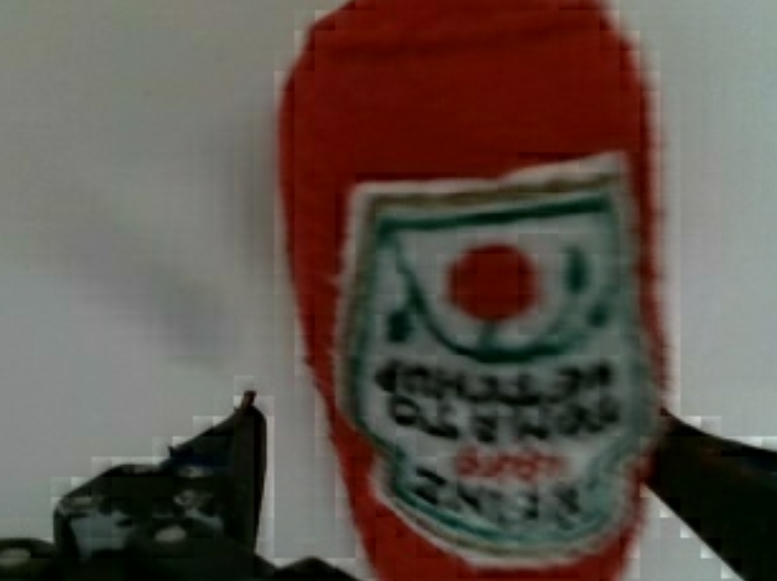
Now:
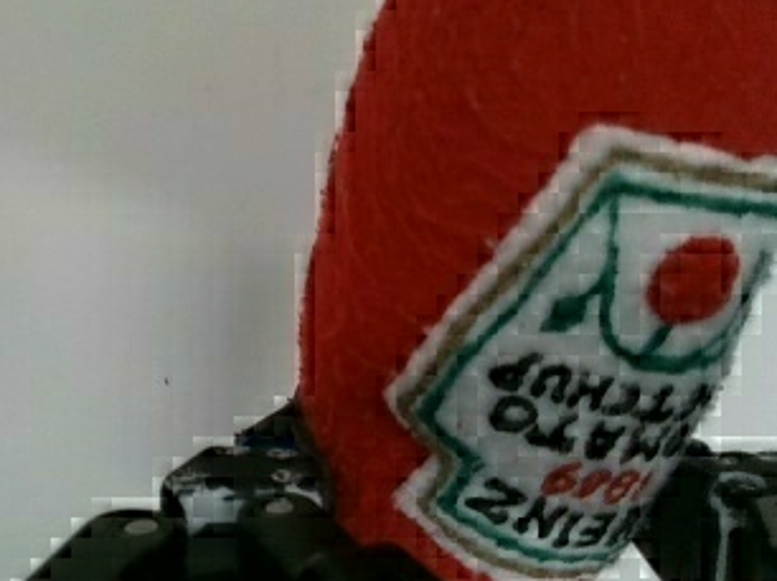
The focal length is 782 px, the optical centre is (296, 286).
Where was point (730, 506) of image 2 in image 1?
on the gripper
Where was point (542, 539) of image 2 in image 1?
moved
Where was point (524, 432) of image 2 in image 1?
moved
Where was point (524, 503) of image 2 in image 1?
moved
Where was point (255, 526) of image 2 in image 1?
on the gripper
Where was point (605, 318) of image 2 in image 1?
moved
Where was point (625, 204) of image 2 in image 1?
moved
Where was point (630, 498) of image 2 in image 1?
on the gripper
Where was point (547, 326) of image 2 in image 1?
moved
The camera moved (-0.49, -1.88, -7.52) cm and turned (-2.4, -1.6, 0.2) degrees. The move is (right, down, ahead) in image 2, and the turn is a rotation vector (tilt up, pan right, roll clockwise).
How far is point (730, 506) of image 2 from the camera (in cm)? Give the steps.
Match in image 1: it moves with the camera, so can't triangulate
Depth ≈ 11.5 cm
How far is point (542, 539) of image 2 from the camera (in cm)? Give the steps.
Match in image 1: it moved, so can't triangulate
Depth ≈ 12.0 cm
